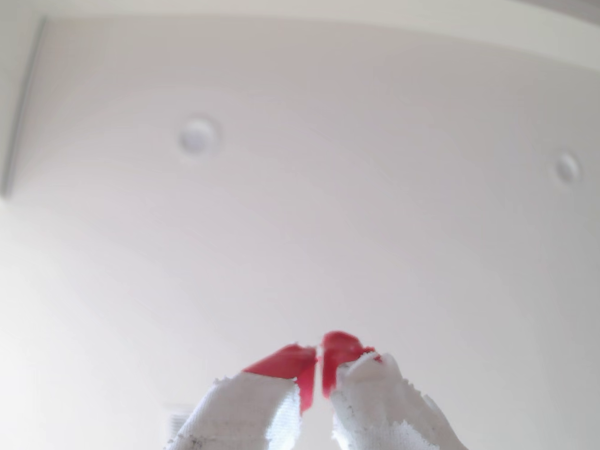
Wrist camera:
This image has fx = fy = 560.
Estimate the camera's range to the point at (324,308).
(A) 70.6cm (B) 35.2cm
A
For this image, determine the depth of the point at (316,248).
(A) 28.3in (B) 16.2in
A
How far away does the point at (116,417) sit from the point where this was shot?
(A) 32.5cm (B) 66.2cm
B
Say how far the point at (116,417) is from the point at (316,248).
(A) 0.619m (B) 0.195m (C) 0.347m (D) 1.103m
C
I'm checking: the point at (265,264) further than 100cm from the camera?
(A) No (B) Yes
A
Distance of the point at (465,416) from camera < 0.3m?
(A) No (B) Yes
A
